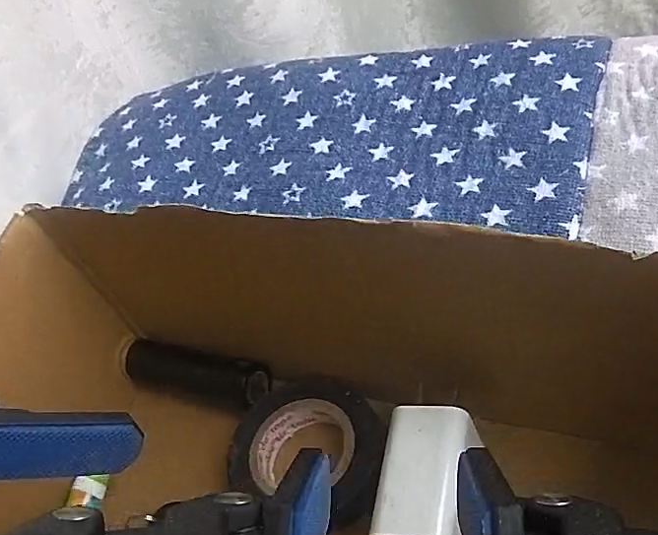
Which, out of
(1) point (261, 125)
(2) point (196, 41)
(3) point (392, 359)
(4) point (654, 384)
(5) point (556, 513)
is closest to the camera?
(5) point (556, 513)

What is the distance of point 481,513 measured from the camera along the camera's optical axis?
10.0cm

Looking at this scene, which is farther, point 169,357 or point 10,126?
point 10,126

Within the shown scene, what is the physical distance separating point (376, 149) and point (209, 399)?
16.2 cm

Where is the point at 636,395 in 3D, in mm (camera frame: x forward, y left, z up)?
(219, -98, -41)

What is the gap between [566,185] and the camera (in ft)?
1.078

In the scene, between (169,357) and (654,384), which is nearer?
(654,384)

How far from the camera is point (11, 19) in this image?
1.412 ft

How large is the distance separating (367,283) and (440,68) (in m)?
0.228

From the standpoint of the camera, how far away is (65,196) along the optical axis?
1.634ft

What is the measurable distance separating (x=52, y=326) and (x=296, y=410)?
11.3 centimetres

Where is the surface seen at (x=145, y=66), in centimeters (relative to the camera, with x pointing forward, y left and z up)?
(55.0, 14.5, 15.7)

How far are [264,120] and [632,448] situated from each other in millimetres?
294

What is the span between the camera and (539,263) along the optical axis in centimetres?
18.8

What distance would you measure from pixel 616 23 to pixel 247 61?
58.7 centimetres

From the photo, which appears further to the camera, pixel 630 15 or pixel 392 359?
pixel 630 15

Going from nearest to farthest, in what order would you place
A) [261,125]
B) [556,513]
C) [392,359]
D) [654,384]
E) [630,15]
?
[556,513] → [654,384] → [392,359] → [261,125] → [630,15]

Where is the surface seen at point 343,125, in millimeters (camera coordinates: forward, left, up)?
(414, -8, 81)

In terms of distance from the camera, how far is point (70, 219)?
280 millimetres

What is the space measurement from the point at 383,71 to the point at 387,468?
27.3 centimetres

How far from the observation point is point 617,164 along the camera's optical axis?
1.066 ft

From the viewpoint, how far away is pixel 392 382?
28.1 cm

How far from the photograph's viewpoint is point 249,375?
0.308 meters
